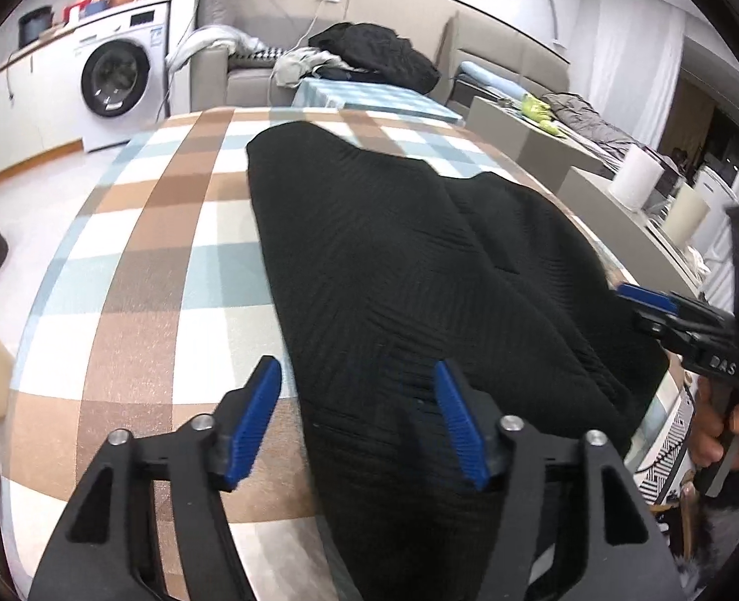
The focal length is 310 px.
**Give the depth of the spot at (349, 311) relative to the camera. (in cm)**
I'd estimate 17.8 cm.

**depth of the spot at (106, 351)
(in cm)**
Somewhere near 14.9 cm.

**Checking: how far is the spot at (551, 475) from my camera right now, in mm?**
I'd say 64 mm.

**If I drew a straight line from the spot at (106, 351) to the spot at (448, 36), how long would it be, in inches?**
126.7 in

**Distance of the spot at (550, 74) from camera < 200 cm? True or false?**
false

